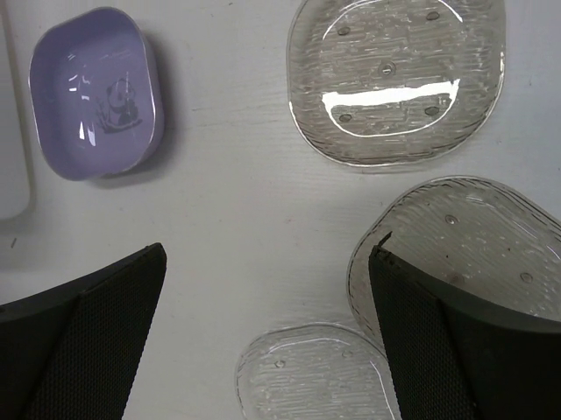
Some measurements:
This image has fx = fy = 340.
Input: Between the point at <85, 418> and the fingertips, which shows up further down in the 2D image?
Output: The point at <85, 418>
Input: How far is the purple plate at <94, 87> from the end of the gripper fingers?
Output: 0.303 meters
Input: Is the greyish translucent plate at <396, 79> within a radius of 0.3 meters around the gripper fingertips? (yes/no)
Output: Yes
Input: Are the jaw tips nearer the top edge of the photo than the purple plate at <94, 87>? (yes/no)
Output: No
